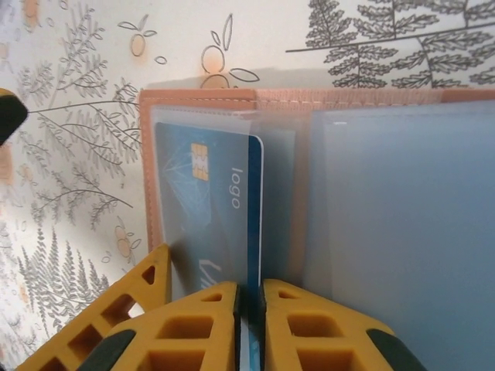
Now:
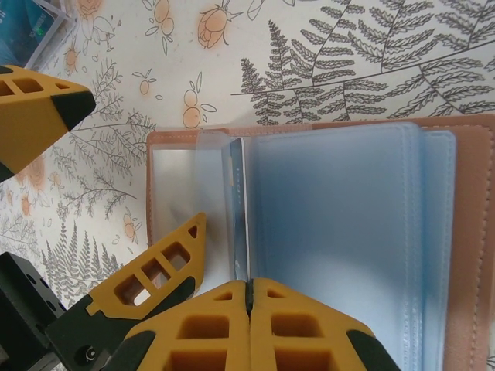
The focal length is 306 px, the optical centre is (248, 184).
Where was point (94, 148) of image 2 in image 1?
[71, 135]
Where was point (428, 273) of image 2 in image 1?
out of view
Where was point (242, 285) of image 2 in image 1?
on the gripper
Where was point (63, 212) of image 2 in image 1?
[38, 215]
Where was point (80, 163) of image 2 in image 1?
[54, 154]
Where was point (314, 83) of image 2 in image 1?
[469, 21]
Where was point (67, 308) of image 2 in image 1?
[52, 327]
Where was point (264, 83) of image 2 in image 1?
[353, 29]
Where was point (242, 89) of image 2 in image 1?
[308, 41]
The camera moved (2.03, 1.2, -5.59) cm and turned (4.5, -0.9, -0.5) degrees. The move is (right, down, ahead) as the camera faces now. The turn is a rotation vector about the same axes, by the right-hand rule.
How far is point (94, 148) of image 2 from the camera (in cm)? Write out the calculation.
Match in image 1: (71, 135)
Lens distortion: small
Without the rotation = (71, 135) rotated by (-4.5, 0.9, 0.5) degrees = (79, 158)
Parallax in x = 79 - 94 = -15 px
Pixels from centre = 79 - 248 = -169 px
Depth = (focal length × move right - pixels from centre × move ahead) / parallax = (306 × 2.03 - (-169) × (-5.59)) / (-15) = (621.18 - 944.71) / (-15) = -323.53 / (-15) = 21.6 cm
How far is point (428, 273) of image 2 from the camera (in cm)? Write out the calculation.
Match in image 1: out of view, so can't triangulate
Estimated depth ≈ 9.4 cm
